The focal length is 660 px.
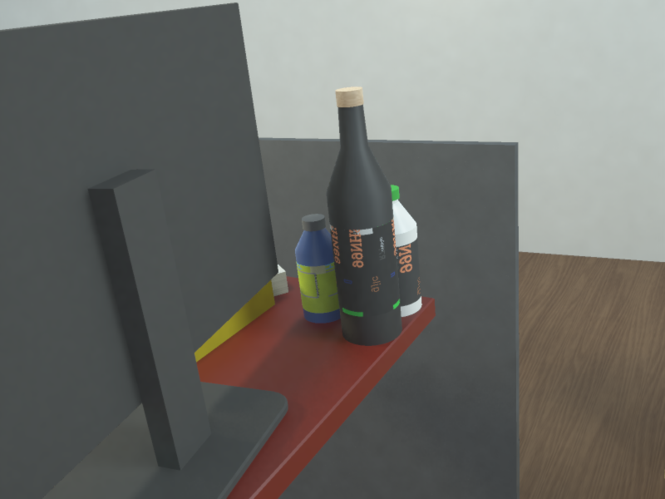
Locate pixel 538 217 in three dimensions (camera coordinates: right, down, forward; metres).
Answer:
(0.996, -0.155, 3.172)

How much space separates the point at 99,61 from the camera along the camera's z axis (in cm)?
52.2

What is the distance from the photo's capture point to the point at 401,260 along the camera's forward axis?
0.826 m

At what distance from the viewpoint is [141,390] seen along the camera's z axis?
1.902 feet

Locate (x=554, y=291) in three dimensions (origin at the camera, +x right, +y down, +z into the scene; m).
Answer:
(0.963, 0.182, 2.838)

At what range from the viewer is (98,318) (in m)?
0.532

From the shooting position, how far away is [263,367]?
30.51 inches

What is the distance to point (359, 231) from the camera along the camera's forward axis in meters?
0.740

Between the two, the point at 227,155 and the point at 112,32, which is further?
the point at 227,155

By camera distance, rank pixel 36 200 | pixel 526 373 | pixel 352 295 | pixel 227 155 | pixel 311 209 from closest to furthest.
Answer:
pixel 36 200 < pixel 227 155 < pixel 352 295 < pixel 311 209 < pixel 526 373

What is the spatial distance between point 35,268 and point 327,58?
305.0 centimetres

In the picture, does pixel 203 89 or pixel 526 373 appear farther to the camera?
pixel 526 373

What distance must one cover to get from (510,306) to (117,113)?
2.910 ft

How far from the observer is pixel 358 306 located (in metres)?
0.777

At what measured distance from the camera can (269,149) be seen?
1.387m

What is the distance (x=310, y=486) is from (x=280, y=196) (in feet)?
2.650

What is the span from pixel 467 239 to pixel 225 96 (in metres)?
0.658
